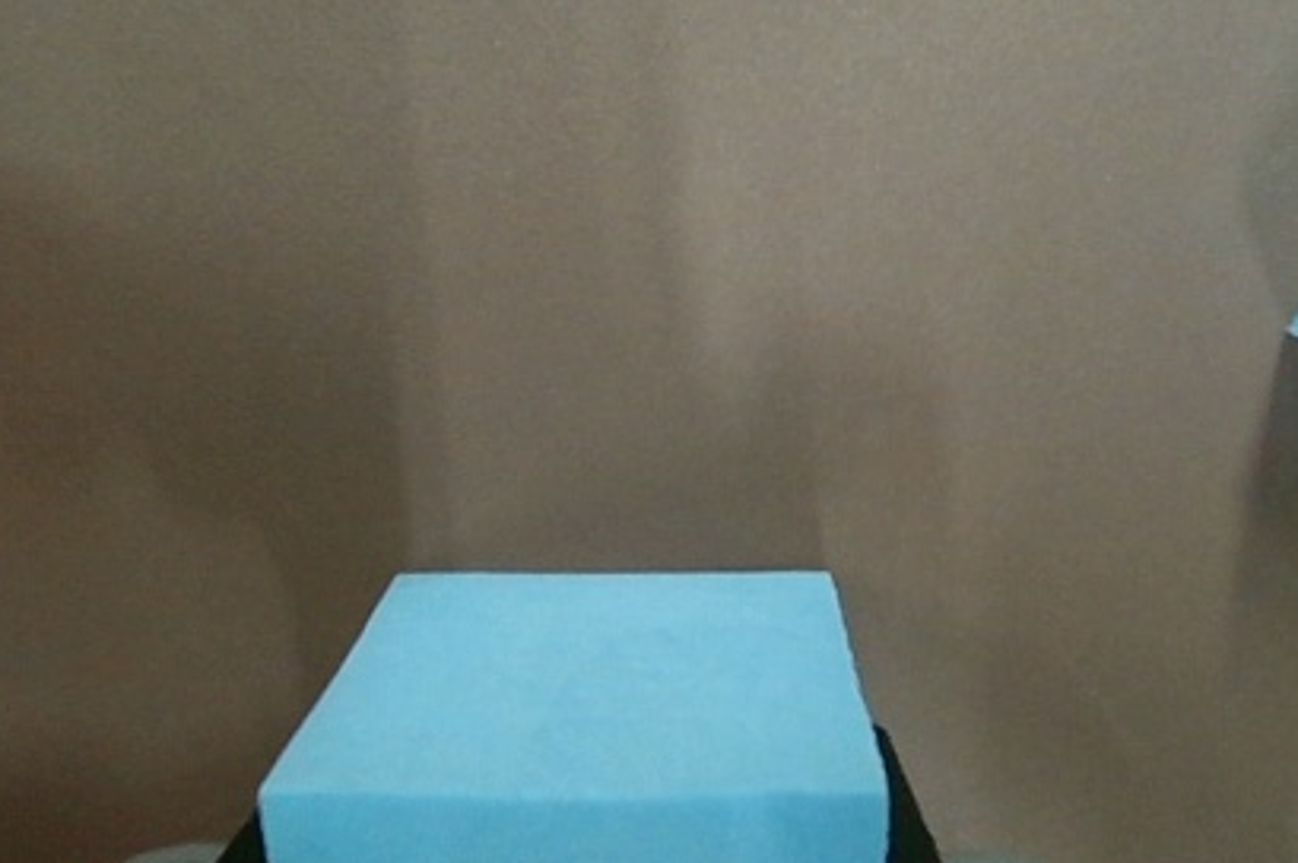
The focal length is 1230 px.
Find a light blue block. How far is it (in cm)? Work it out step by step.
Pixel: (576, 816)
Endpoints: (268, 842), (883, 842)
Size in pixels = 883 - 268 = 615 px
Real size ~ 6.0 cm
Depth = focal length * real size / size in pixels = 1230 * 6.0 / 615 = 12.0 cm
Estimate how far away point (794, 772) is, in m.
0.12
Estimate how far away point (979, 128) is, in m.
0.16
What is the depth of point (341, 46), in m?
0.16
